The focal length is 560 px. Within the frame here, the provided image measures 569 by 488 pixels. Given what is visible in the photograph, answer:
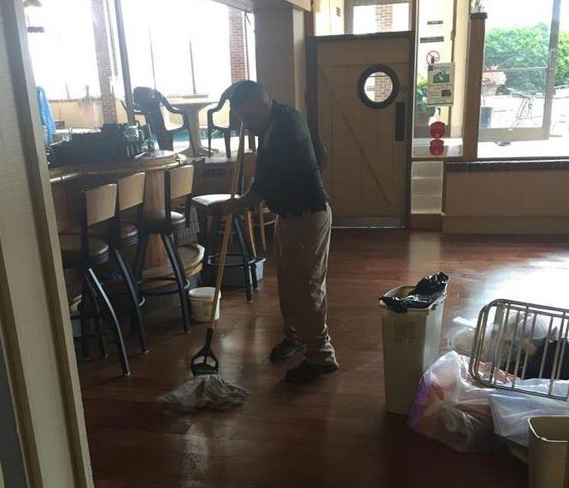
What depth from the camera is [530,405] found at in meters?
2.09

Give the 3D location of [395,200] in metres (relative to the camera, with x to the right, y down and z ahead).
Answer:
(1.15, -0.45, 5.76)

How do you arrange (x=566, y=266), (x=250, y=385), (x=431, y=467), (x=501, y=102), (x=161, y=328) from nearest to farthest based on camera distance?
(x=431, y=467)
(x=250, y=385)
(x=161, y=328)
(x=566, y=266)
(x=501, y=102)

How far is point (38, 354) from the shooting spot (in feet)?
4.17

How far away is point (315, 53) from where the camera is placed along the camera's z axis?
217 inches

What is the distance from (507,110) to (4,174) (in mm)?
5207

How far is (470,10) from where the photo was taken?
5.04m

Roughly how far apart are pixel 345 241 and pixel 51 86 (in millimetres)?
5093

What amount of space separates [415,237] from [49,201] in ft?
14.9

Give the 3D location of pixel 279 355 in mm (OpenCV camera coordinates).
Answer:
(-26, 613, 3052)

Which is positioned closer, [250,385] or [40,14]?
[250,385]

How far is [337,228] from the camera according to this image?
5.93m

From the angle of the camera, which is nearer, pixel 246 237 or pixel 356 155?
pixel 246 237

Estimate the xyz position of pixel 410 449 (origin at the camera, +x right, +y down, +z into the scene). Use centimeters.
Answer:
(51, 83, 225)

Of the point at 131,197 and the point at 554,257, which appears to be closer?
the point at 131,197

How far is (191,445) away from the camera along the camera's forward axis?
233 centimetres

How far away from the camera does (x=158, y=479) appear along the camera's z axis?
2.14 m

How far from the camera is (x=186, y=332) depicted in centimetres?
344

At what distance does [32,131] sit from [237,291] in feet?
9.82

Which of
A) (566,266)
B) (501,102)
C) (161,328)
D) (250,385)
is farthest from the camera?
(501,102)

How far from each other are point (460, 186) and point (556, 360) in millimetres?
3521

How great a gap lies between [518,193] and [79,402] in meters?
4.91

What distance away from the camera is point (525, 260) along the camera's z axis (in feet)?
15.1
